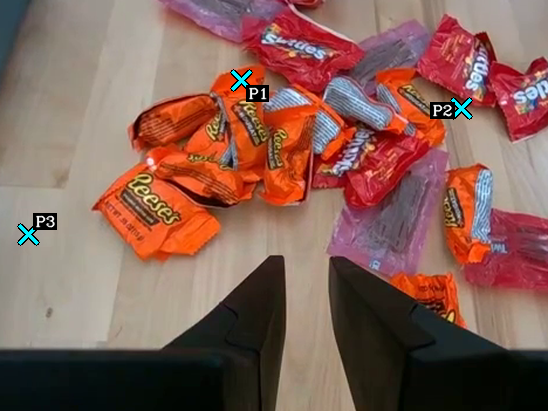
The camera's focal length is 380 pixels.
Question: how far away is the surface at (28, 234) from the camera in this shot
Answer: ~247 millimeters

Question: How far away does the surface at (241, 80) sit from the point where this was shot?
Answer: ~258 millimeters

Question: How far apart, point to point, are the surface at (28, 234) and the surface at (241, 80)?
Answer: ~173 millimeters

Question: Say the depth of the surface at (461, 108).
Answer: ~316 millimeters

